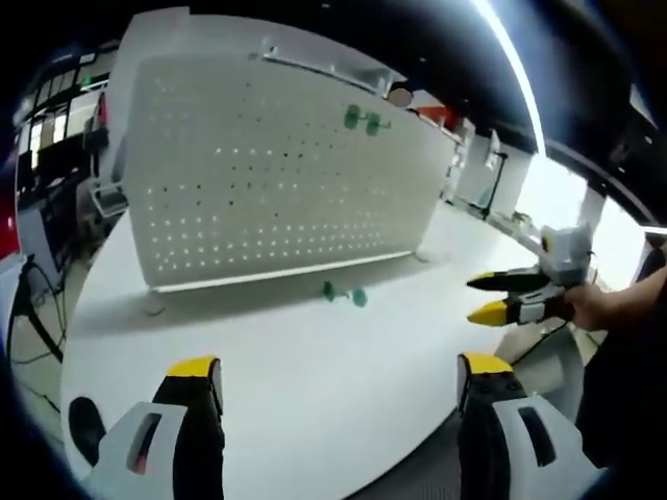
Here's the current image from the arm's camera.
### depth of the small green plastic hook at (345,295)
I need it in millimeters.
422 mm

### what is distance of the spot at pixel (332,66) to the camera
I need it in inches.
71.6 in

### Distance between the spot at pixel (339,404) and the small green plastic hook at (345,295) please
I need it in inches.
8.7 in

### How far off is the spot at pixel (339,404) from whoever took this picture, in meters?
0.229 m

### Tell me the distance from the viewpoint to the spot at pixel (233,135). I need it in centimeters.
24.8 cm

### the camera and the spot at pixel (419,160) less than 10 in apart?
No

